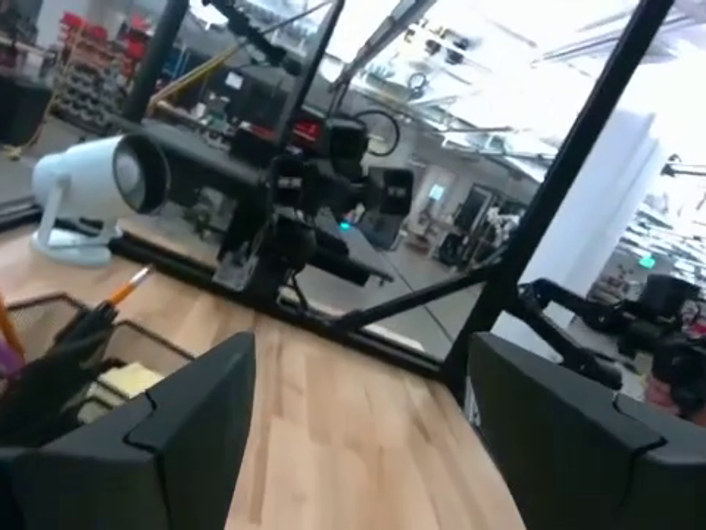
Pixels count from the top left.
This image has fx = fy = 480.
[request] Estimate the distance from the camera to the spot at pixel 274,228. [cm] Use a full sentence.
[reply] The z-distance from the camera to the spot at pixel 274,228 is 72.9 centimetres.
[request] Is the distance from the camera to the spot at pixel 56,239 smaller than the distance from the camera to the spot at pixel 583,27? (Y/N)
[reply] Y
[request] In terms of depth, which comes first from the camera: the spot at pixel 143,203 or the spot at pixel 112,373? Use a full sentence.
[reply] Between the spot at pixel 143,203 and the spot at pixel 112,373, the one more in the foreground is the spot at pixel 112,373.
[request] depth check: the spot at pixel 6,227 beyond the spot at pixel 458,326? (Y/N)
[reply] N
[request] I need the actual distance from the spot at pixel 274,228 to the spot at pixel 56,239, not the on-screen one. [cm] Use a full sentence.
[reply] The direct distance between the spot at pixel 274,228 and the spot at pixel 56,239 works out to 30.4 centimetres.
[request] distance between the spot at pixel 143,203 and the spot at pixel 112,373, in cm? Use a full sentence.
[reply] The distance of the spot at pixel 143,203 from the spot at pixel 112,373 is about 28.8 centimetres.
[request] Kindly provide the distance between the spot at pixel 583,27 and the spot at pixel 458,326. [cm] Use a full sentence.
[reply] The distance separating the spot at pixel 583,27 and the spot at pixel 458,326 is roughly 397.6 centimetres.
